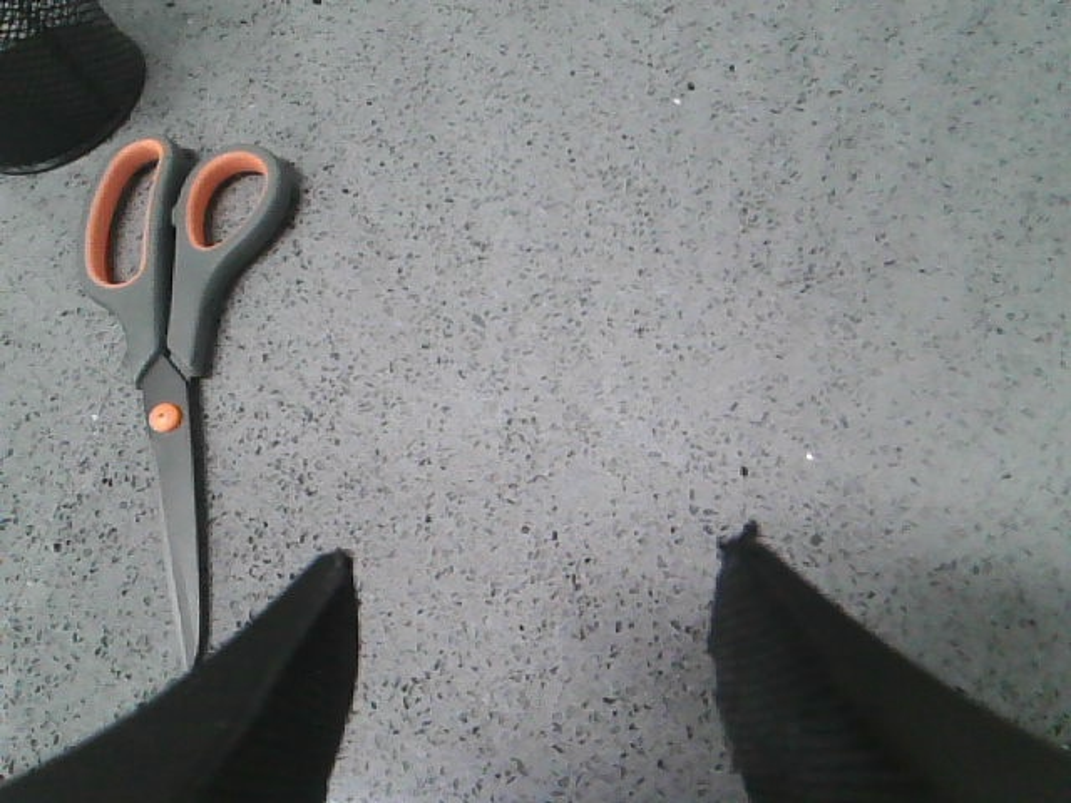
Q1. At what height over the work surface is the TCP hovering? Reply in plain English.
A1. The fingertips are 0.118 m off the work surface.

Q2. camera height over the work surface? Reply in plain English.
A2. The camera is 0.236 m above the work surface.

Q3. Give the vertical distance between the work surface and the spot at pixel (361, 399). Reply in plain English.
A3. The spot at pixel (361, 399) is 0.000 m above the work surface.

